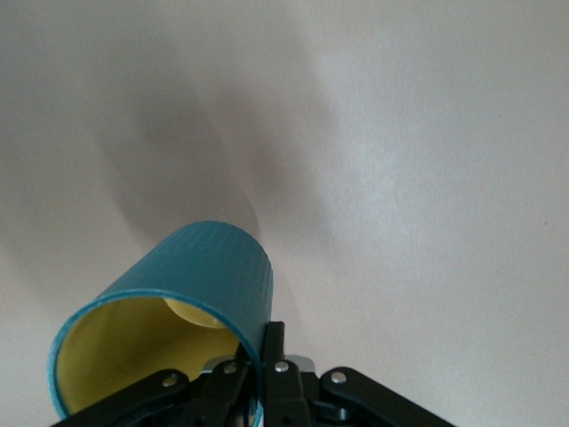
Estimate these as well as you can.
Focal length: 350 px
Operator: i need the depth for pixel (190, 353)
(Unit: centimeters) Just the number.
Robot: 19.1
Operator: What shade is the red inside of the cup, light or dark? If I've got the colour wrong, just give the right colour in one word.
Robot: Yellow
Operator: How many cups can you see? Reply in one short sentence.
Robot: I can see one cup.
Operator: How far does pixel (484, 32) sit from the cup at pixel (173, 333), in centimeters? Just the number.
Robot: 26.1
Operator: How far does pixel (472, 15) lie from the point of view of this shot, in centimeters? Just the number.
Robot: 20.7
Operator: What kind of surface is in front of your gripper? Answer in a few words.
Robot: A plain, pale, smooth surface
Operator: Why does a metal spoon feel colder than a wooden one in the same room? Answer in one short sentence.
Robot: Metal conducts heat away from your hand faster than wood does.
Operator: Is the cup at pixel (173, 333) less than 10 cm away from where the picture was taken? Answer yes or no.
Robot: No.
